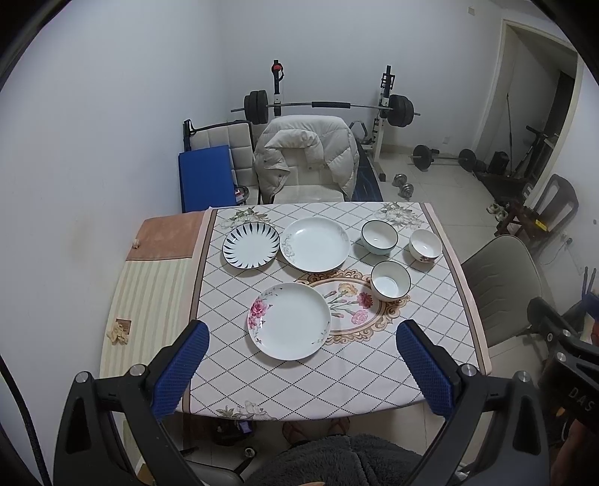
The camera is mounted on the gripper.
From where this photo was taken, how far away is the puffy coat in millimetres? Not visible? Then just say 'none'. That's 1137 millimetres.
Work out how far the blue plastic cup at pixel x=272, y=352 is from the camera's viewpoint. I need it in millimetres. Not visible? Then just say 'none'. none
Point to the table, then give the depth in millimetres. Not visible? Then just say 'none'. x=442, y=337, 485 millimetres
